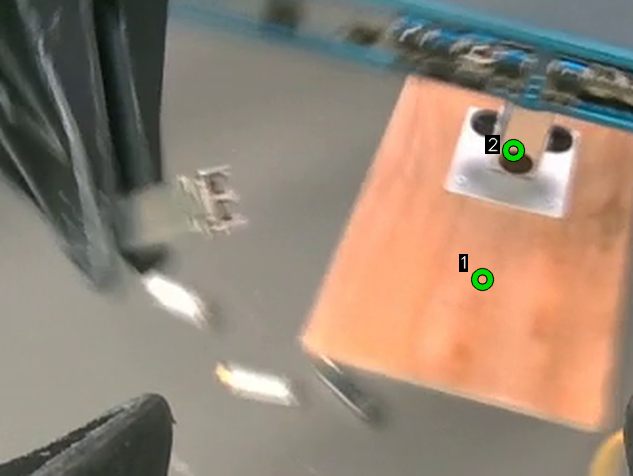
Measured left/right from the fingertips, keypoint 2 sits 78 mm right.
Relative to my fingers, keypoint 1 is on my right.
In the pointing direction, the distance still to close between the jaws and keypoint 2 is 374 mm.
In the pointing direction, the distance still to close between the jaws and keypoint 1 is 313 mm.
